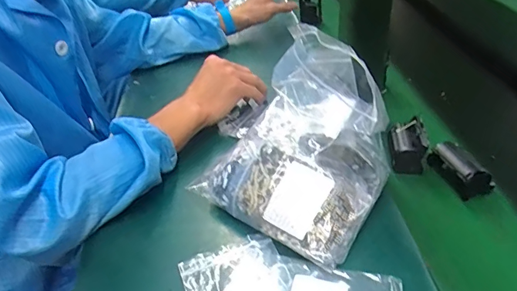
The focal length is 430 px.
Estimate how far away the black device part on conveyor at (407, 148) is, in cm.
55.2
